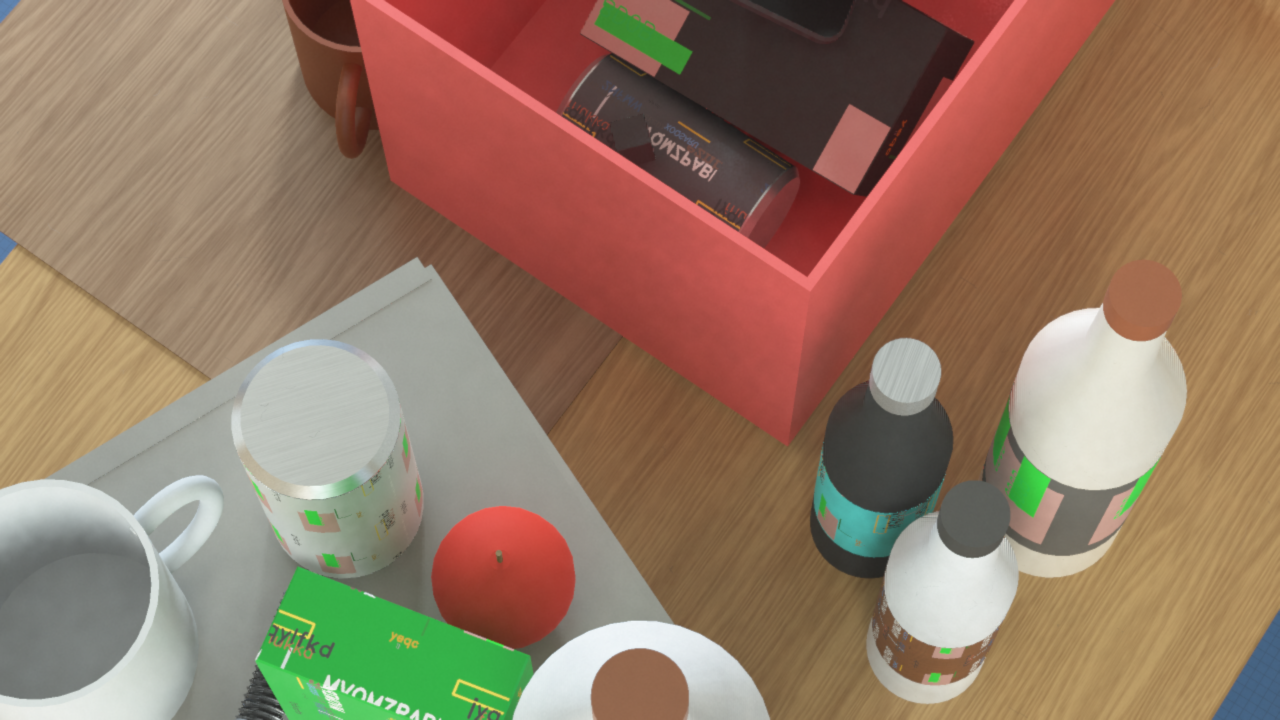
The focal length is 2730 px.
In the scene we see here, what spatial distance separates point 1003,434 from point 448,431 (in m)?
0.276

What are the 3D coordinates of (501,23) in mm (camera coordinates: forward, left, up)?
(1465, 74, 181)

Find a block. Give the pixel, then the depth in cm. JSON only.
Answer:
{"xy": [633, 139], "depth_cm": 138.5}

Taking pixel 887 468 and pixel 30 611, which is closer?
pixel 30 611

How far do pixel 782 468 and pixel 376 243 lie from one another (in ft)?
0.818

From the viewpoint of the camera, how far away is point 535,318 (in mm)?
1446

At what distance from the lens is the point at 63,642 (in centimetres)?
115.1

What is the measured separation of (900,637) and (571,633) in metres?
0.201

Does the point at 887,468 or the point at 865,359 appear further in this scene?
the point at 865,359

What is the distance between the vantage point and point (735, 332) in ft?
4.341

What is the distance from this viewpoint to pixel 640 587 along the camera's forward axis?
116.2 centimetres

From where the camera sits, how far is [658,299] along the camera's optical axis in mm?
1355

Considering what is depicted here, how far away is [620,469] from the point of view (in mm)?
1419

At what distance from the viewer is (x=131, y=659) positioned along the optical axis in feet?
3.450

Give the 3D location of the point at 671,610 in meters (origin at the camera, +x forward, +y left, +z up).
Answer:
(1.393, -0.016, -0.128)

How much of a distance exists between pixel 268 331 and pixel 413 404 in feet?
0.897

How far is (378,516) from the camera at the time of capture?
3.607ft
